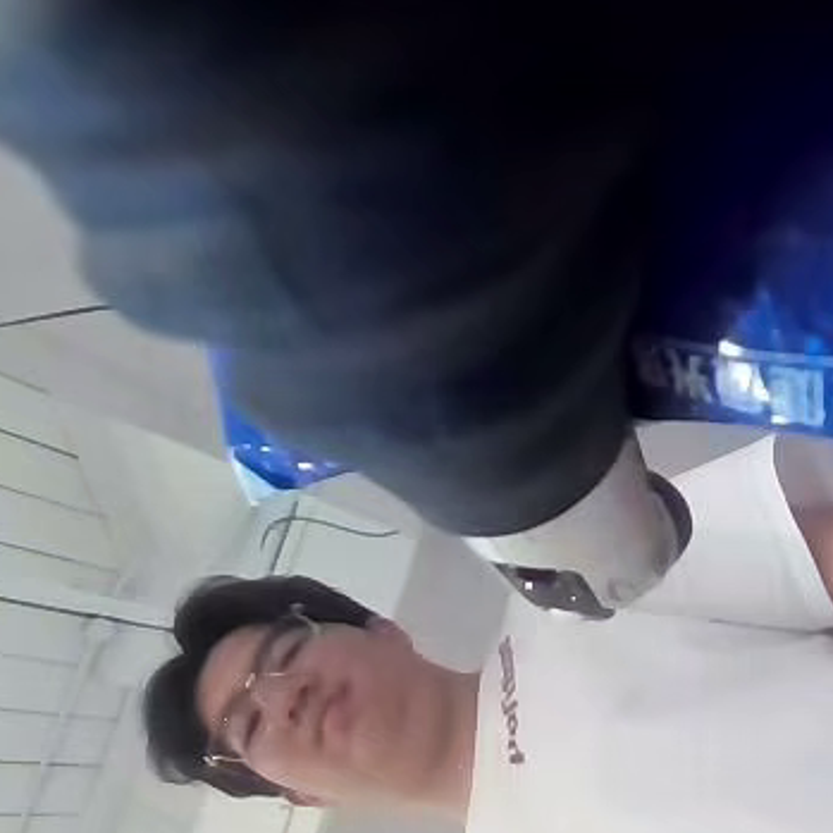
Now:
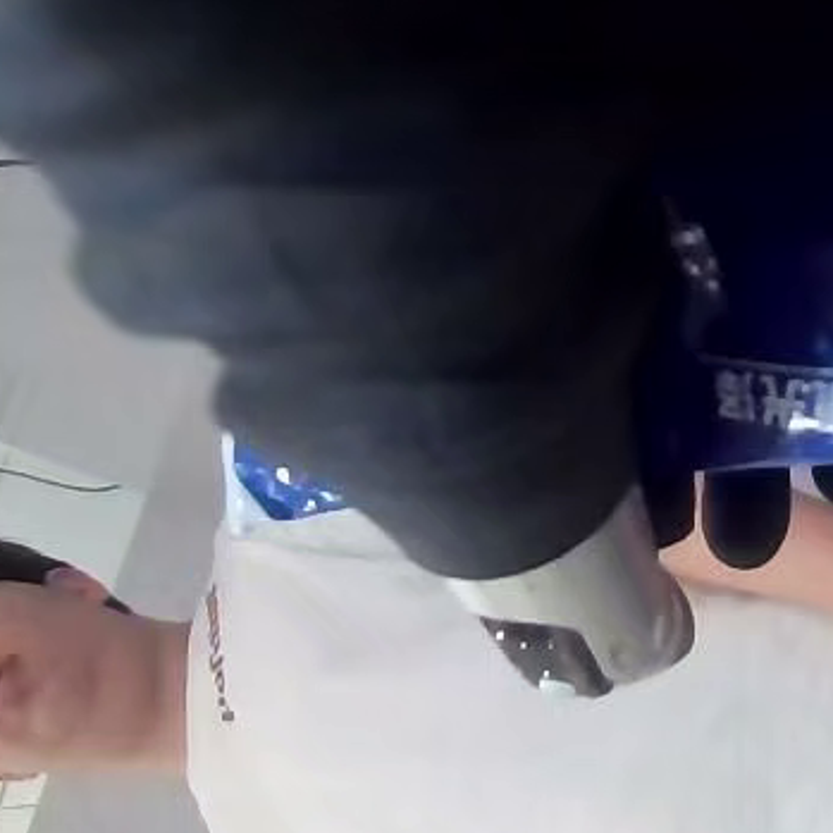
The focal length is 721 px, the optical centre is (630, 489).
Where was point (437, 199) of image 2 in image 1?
on the gripper
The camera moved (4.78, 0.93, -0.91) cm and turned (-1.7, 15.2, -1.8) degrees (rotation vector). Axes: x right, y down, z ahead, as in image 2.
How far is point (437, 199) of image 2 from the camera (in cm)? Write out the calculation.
Same point in image 1: it moves with the camera, so can't triangulate
Depth ≈ 5.5 cm
